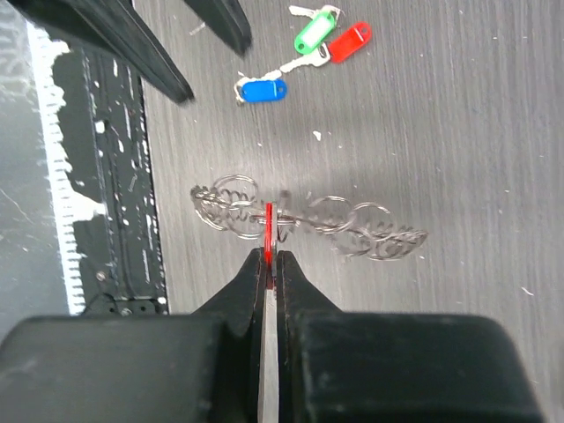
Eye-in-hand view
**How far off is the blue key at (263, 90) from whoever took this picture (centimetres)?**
36.6 centimetres

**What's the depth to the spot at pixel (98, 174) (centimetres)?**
40.4 centimetres

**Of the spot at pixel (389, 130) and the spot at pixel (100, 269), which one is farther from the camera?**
the spot at pixel (100, 269)

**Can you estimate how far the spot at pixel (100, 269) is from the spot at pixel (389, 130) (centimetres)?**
36.8 centimetres

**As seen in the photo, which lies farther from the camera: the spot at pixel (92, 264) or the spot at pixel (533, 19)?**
the spot at pixel (92, 264)

